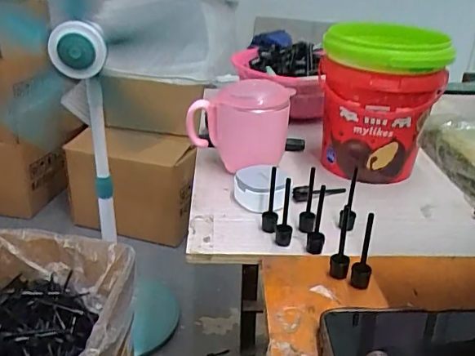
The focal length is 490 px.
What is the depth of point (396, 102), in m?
0.499
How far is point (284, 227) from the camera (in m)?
0.420
